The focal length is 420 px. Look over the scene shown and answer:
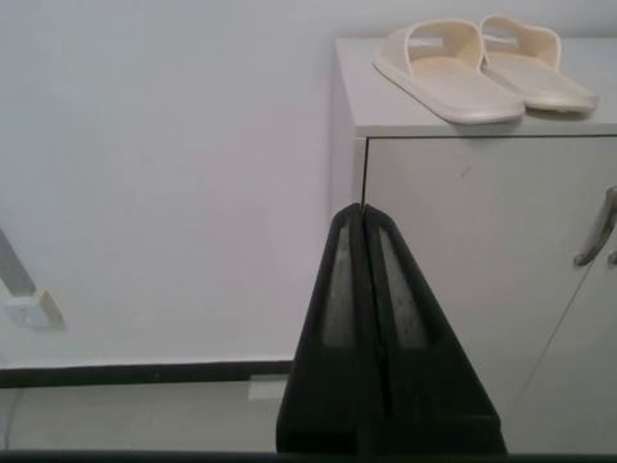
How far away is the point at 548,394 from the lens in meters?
0.498

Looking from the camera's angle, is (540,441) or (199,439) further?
(199,439)

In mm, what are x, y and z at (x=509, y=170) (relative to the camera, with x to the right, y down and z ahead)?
(144, -44, 297)

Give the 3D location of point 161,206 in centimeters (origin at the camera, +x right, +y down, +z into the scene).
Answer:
(-20.3, -3.5, 58.4)

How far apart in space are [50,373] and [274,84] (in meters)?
0.676

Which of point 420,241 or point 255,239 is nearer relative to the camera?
point 420,241

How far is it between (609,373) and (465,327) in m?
0.223

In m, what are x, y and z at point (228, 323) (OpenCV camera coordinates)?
(-0.140, 0.157, 0.728)

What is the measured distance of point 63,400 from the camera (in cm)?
78.8

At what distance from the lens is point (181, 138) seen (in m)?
0.529

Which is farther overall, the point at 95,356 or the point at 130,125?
the point at 95,356

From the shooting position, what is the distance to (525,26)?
1.106ft

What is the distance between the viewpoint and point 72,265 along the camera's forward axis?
0.641 meters

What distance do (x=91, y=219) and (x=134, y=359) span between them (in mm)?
311

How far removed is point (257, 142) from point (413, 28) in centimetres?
26.6

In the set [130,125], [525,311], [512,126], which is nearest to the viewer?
[512,126]

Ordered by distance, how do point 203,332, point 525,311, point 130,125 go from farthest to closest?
point 203,332
point 130,125
point 525,311

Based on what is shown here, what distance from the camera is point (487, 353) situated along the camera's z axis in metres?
0.437

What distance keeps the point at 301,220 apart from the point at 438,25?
1.103ft

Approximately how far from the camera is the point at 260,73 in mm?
486

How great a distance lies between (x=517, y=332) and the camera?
41.7 cm

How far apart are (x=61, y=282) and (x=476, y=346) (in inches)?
23.77

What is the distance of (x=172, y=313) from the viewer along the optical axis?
709 millimetres
